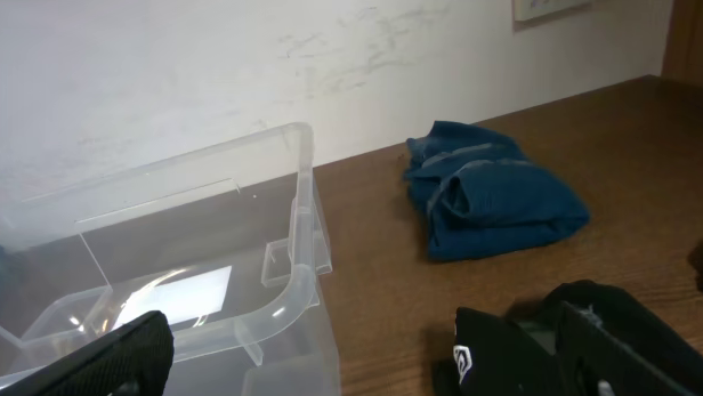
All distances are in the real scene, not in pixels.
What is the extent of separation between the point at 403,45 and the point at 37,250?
1.801ft

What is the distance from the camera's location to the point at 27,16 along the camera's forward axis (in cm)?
48.6

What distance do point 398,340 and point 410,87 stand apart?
411 mm

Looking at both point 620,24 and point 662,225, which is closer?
point 662,225

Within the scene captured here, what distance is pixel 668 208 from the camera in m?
0.345

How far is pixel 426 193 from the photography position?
397mm

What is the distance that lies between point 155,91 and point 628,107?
2.278ft

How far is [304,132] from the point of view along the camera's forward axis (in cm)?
35.7

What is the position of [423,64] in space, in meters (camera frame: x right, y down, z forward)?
(0.112, -0.205, 0.568)

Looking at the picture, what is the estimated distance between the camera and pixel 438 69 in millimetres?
572

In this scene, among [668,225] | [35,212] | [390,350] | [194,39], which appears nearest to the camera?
[390,350]

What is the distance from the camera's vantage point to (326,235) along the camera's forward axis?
17.18 inches

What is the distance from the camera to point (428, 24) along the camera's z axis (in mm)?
541

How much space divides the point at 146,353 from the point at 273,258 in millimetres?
350

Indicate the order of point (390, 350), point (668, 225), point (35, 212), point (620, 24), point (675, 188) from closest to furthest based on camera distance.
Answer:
point (390, 350)
point (668, 225)
point (675, 188)
point (35, 212)
point (620, 24)

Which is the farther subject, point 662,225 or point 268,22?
point 268,22

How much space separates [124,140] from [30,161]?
0.151 m

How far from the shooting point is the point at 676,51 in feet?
1.897

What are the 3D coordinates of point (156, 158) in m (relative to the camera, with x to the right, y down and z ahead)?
(-0.316, -0.065, 0.595)

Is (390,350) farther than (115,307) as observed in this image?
No

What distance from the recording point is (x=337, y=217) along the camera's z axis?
472mm

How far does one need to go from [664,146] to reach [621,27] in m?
0.253

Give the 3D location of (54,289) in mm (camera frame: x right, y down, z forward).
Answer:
(-369, 113, 452)
